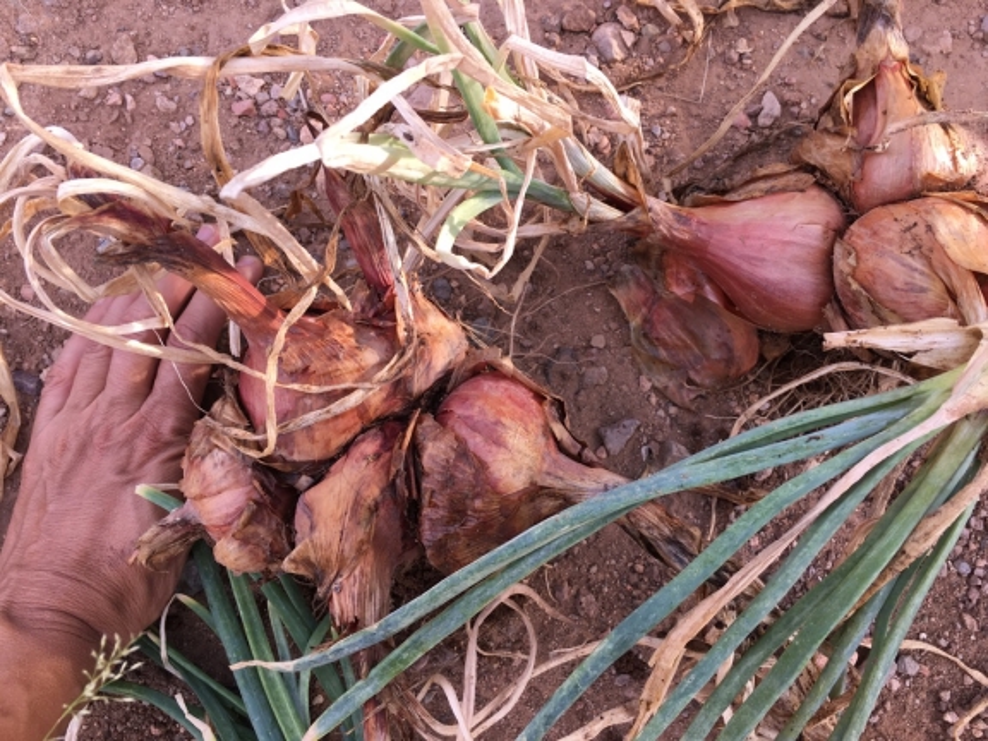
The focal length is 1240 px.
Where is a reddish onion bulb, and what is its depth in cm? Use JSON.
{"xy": [512, 475], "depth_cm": 54.3}
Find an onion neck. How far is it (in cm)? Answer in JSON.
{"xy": [361, 232], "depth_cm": 54.0}
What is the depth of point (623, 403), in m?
0.69
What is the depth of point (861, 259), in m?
0.57
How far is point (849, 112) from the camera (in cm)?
57.8
